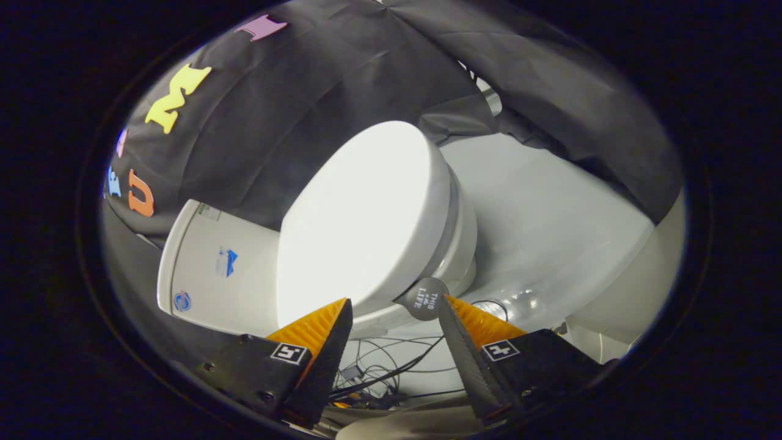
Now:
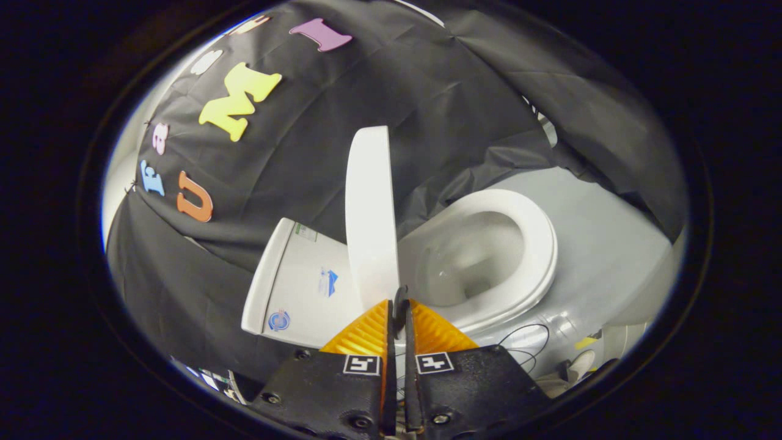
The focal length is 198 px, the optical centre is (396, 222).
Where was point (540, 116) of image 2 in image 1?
[478, 80]
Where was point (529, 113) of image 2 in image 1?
[466, 78]
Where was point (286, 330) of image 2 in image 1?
[189, 310]
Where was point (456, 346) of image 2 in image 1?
on the gripper
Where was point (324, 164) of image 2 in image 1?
[245, 143]
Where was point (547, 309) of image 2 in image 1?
[485, 292]
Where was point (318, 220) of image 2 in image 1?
[245, 203]
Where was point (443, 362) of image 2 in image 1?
on the gripper
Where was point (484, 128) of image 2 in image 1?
[414, 95]
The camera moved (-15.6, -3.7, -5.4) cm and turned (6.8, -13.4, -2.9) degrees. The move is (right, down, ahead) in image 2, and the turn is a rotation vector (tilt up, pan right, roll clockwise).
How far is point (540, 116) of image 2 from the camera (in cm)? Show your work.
Match in image 1: (478, 80)
Lens distortion: too large to triangulate
Depth ≈ 63.5 cm
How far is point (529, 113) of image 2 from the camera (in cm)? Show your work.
Match in image 1: (466, 78)
Lens distortion: too large to triangulate
Depth ≈ 61.8 cm
